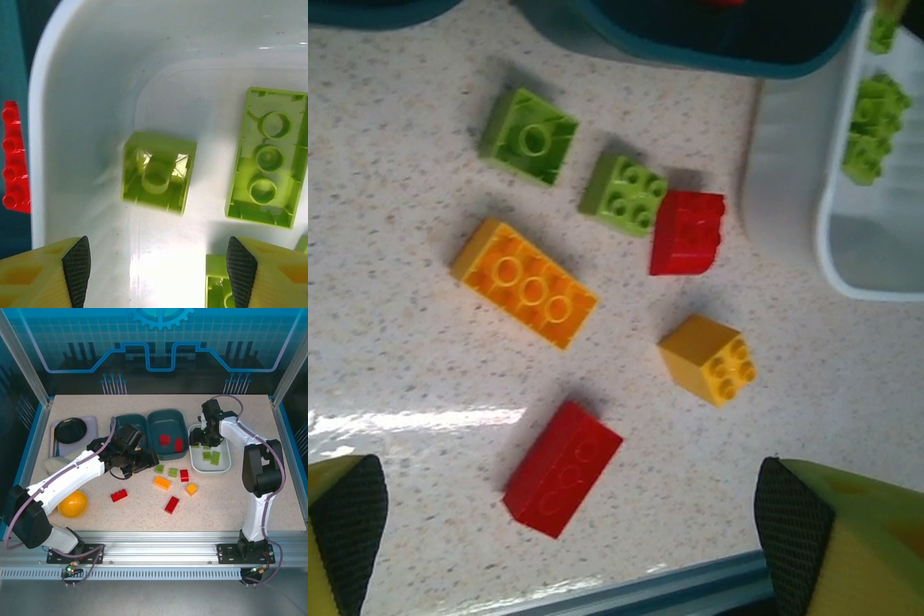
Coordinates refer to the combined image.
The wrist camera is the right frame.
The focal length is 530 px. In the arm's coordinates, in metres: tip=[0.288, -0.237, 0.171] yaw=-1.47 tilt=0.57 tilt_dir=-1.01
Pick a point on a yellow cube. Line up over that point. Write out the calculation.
Yellow cube: pixel (710, 361)
Where the gripper would land: (389, 295)
Offset right in the picture ≈ 0.151 m
Offset up in the picture ≈ -0.044 m
Picture right, in the arm's axes = (cos(yaw), sin(yaw)) = (cos(-1.47), sin(-1.47)) = (0.101, -0.995)
Picture up, in the arm's axes = (-sin(yaw), cos(yaw)) = (0.995, 0.101)
Move = offset right × picture right + offset up × picture up = 0.151 × (0.101, -0.995) + (-0.044) × (0.995, 0.101) = (-0.029, -0.155) m
Target = tip + move = (0.288, -0.237) + (-0.029, -0.155) = (0.259, -0.392) m
Distance to move = √((-0.029)² + (-0.155)²) = 0.158 m
Lined up to begin with (within 0.02 m)? 0.158 ≥ 0.02, so no
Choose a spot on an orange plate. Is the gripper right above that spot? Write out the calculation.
Orange plate: pixel (524, 281)
Where the gripper would land: (389, 295)
Offset right in the picture ≈ 0.054 m
Offset up in the picture ≈ 0.006 m
Picture right, in the arm's axes = (cos(yaw), sin(yaw)) = (cos(-1.47), sin(-1.47)) = (0.101, -0.995)
Picture up, in the arm's axes = (-sin(yaw), cos(yaw)) = (0.995, 0.101)
Move = offset right × picture right + offset up × picture up = 0.054 × (0.101, -0.995) + 0.006 × (0.995, 0.101) = (0.011, -0.053) m
Target = tip + move = (0.288, -0.237) + (0.011, -0.053) = (0.299, -0.290) m
Distance to move = √(0.011² + (-0.053)²) = 0.054 m
Lined up (within 0.02 m)? 0.054 ≥ 0.02, so no
